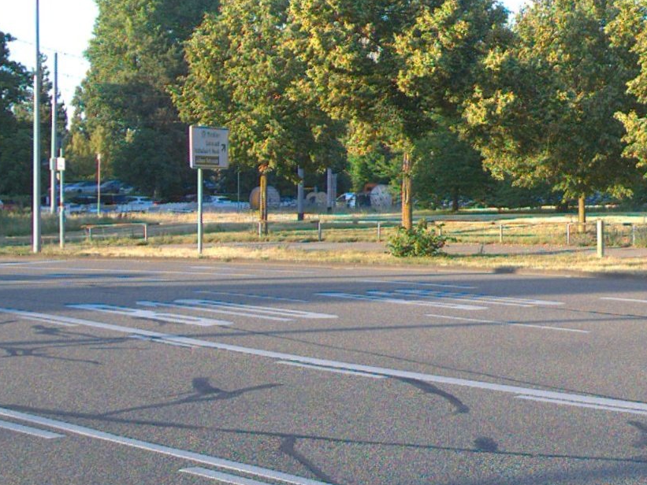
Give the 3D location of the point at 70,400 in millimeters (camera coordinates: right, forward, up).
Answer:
(-1880, 10017, -1125)

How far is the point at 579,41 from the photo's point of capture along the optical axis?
124ft

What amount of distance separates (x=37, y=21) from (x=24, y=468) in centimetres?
3226

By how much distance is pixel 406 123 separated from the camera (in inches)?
1309

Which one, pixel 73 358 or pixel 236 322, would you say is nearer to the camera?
pixel 73 358

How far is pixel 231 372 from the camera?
37.8 ft

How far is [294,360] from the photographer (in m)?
12.2

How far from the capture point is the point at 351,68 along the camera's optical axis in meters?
31.4

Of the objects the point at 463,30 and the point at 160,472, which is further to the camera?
the point at 463,30

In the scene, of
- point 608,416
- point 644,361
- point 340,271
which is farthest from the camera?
point 340,271

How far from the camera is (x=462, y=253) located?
34.1m

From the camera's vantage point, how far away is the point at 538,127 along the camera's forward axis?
3331cm

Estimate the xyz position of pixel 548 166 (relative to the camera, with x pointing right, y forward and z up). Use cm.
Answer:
(687, 3865, 222)

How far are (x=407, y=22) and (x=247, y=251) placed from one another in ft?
28.8

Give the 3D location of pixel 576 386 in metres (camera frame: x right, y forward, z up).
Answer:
(2.12, 10.61, -1.16)

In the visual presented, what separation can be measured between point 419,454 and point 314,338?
21.2ft

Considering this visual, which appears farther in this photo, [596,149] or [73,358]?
[596,149]

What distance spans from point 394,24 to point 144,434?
2527 centimetres

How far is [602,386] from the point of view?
411 inches

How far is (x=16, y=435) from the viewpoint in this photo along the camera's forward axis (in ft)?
27.9

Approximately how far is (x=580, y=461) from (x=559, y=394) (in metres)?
2.56

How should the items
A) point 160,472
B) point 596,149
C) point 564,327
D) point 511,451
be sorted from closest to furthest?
point 160,472, point 511,451, point 564,327, point 596,149

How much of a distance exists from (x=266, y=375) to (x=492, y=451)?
3808 millimetres
